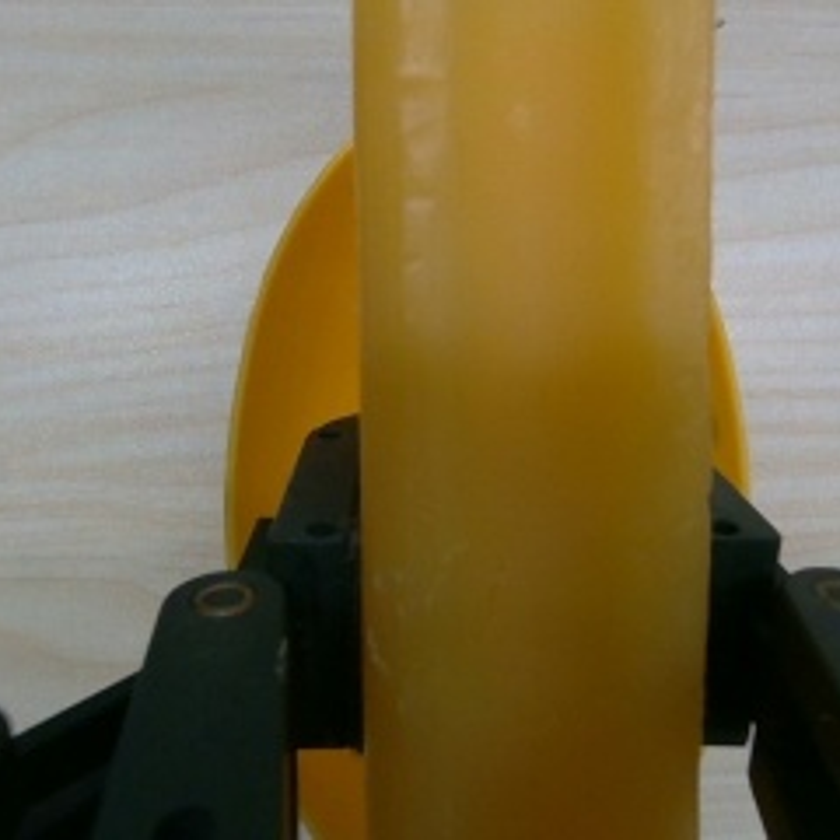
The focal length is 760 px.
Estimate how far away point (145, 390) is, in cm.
16.8
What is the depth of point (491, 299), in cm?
6.2
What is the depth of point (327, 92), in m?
0.177
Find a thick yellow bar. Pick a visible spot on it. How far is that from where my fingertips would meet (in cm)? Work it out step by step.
Where the fingertips would meet: pixel (492, 471), depth ≈ 11.4 cm
Thick yellow bar: pixel (533, 99), depth ≈ 6.0 cm
Forward = object depth − fingertip depth = 6.0 − 11.4 = -5.4 cm
Right of the fingertips ≈ -0.1 cm
Down from the fingertips ≈ -3.3 cm
Distance = √(forward² + right² + down²) = √((-5.4)² + (-0.1)² + (-3.3)²) = 6.3 cm
